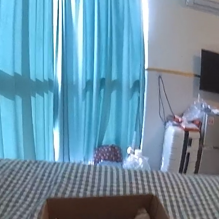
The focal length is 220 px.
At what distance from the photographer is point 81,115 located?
7.903 feet

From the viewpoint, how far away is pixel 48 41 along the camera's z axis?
197.5cm

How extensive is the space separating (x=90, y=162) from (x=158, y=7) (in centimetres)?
190.1

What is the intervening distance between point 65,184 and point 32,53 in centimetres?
126.0

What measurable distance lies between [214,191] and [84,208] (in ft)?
1.391

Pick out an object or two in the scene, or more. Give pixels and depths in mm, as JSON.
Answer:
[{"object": "teal curtains", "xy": [48, 67], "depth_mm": 2033}]

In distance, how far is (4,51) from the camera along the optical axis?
3.931 ft

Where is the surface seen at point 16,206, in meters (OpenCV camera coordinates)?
(-0.227, 0.236, 0.475)

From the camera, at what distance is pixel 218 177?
0.670 metres

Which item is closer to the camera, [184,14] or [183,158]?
[183,158]

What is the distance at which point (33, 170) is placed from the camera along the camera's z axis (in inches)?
26.96

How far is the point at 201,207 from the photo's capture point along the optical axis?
52.3 centimetres

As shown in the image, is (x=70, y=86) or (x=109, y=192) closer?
(x=109, y=192)

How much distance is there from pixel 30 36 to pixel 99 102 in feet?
3.660

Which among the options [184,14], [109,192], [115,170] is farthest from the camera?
[184,14]

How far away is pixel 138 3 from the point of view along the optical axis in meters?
2.291

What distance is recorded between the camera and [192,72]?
7.339 ft

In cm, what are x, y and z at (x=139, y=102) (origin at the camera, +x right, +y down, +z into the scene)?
(32.0, -7.6, 238.4)
